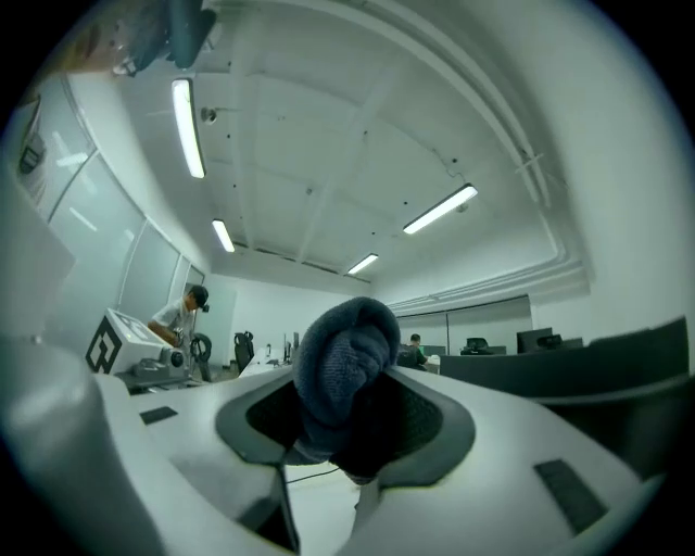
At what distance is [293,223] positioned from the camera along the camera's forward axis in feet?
10.990

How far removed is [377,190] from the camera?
7.930 feet

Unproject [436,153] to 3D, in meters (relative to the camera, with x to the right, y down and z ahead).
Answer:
(1.155, -1.704, 1.670)

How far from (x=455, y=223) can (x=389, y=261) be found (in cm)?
211.7

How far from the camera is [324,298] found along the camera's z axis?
4.863 m

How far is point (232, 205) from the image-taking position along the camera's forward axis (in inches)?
111.98

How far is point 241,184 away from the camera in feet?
7.145

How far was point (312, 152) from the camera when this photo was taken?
6.047 ft

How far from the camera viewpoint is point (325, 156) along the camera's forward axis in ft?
6.258

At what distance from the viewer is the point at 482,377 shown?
28.0cm

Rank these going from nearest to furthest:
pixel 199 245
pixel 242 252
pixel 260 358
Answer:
pixel 260 358, pixel 199 245, pixel 242 252

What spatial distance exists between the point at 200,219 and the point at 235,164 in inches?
72.02

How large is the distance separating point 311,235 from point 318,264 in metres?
1.586

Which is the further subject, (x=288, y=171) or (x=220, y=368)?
(x=220, y=368)

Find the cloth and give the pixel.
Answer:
(346, 364)

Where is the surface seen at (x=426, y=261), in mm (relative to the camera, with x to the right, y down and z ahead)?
(1884, -536, 3715)

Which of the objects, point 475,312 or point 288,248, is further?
point 288,248

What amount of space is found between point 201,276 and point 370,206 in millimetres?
4230
